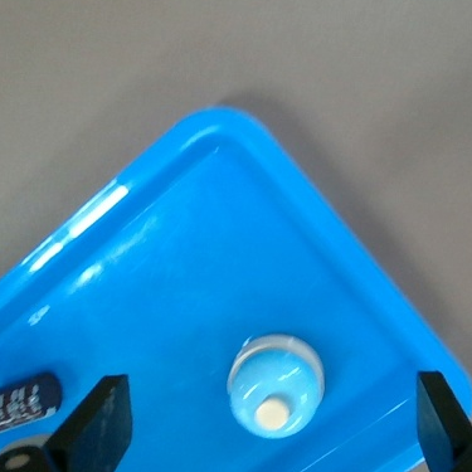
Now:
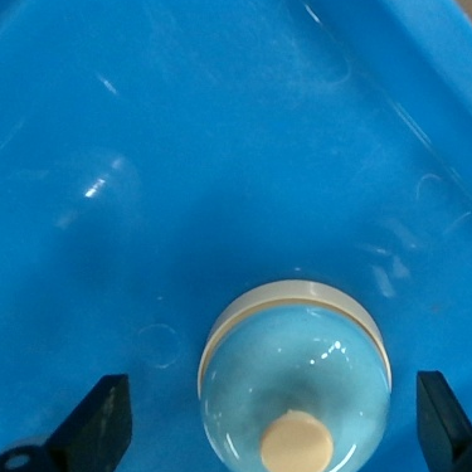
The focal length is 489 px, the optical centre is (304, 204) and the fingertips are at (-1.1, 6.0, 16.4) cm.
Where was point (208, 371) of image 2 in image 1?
[235, 378]
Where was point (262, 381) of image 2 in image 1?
[259, 383]
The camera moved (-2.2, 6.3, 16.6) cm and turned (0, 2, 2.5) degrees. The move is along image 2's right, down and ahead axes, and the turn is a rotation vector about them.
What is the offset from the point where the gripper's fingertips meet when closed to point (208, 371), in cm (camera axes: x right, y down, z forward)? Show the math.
Same point in image 1: (235, 378)
Lens distortion: small, but the parallax is too slight for a reliable depth
Depth by eye: about 14.7 cm
Right of the camera = (x - centre x) * depth / focal length = (208 - 304) * 14.7 / 489 = -2.9 cm
Down from the camera = (y - centre y) * depth / focal length = (371 - 204) * 14.7 / 489 = 5.0 cm
Offset = (right, down, depth) - fingertips = (-2.9, 5.0, 14.7) - (-1.1, 6.0, 16.4) = (-1.8, -1.0, -1.7) cm
Between the fingers? maybe
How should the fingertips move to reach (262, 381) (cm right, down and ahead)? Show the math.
Same point in image 1: (259, 383)
Lens distortion: small, but the parallax is too slight for a reliable depth
Depth by eye: about 13.8 cm
Right of the camera = (x - centre x) * depth / focal length = (262 - 304) * 13.8 / 489 = -1.2 cm
Down from the camera = (y - centre y) * depth / focal length = (381 - 204) * 13.8 / 489 = 5.0 cm
Offset = (right, down, depth) - fingertips = (-1.2, 5.0, 13.8) - (-1.1, 6.0, 16.4) = (-0.1, -1.0, -2.6) cm
Between the fingers? maybe
